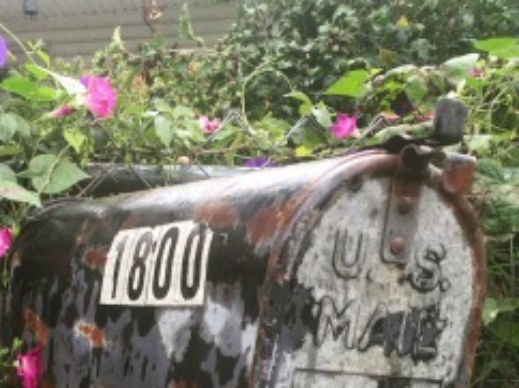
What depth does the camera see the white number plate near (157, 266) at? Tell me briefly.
Around 35.2 in.

